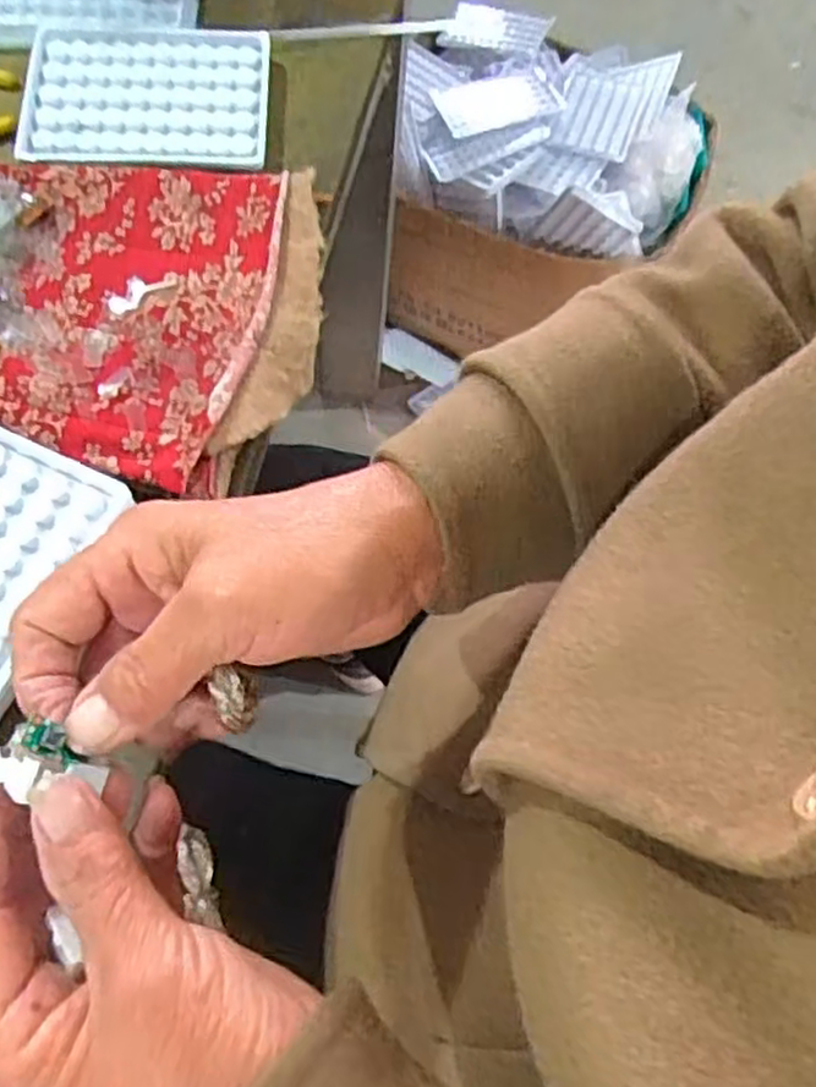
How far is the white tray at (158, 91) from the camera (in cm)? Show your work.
Endpoints: (23, 91), (268, 101)
Physical size ≈ 13.4 cm
Size in pixels = √((268 - 23)² + (101 - 91)²) = 245 px
Focal length ≈ 870 px
Depth = focal length × physical size / size in pixels = 870 × 13.4 / 245 = 47.6 cm
